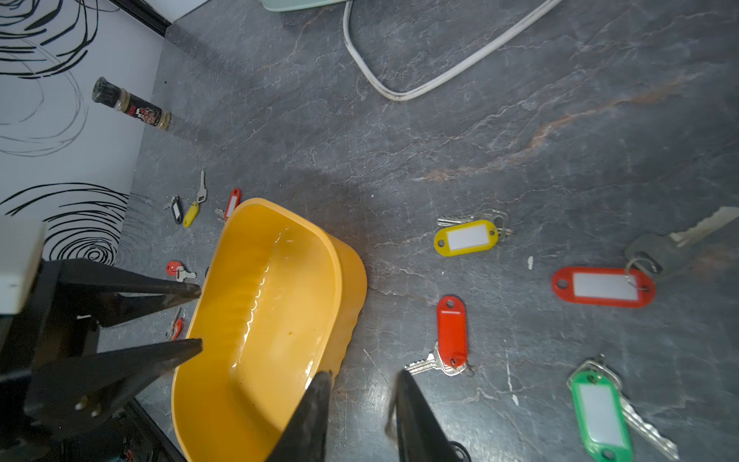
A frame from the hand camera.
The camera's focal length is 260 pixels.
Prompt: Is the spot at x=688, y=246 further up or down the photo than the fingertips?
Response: Up.

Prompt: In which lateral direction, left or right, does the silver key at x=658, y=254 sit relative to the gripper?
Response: Right.

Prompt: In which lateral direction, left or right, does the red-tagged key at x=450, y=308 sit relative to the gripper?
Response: Right.

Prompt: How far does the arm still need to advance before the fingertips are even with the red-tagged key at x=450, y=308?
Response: 3.8 in.

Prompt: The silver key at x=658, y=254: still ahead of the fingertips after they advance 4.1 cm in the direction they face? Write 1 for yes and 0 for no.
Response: 1

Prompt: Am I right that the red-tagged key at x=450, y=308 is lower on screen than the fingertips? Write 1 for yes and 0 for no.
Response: 0.

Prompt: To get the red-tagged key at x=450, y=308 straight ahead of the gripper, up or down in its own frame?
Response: Down.

